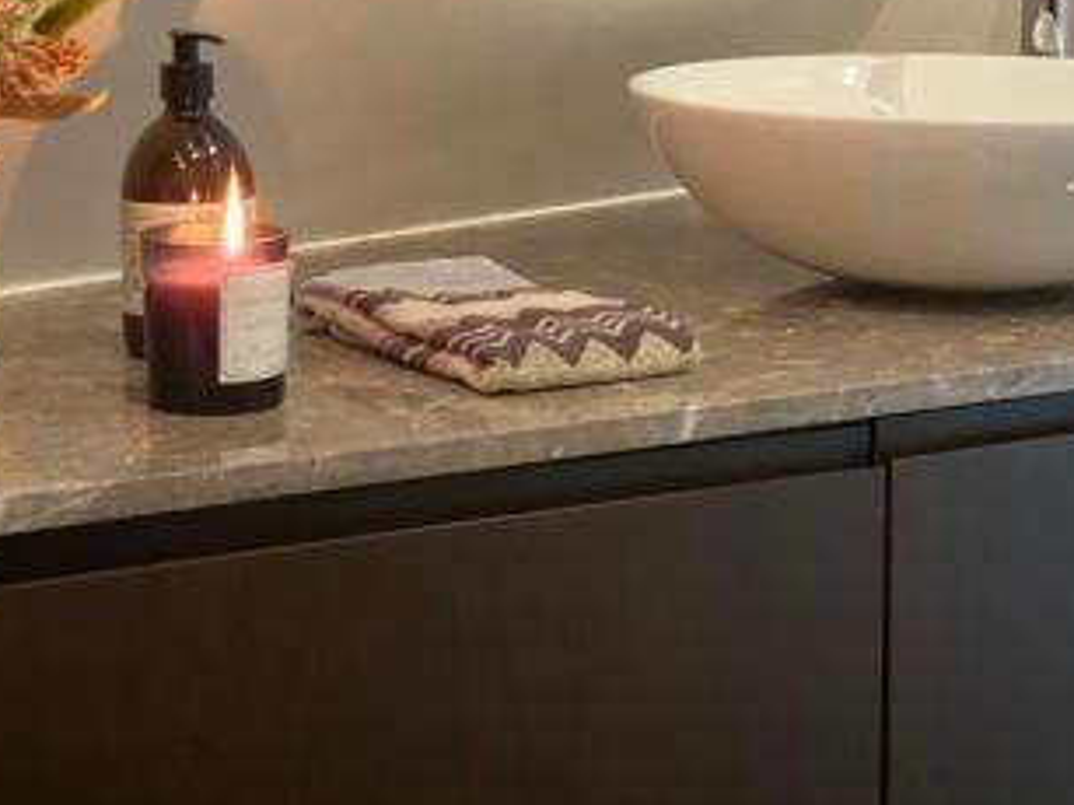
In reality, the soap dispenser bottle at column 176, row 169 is 0.2 feet wide.
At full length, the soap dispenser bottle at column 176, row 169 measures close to 0.6 feet.
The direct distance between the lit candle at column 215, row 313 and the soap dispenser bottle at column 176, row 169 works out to 0.5 feet.
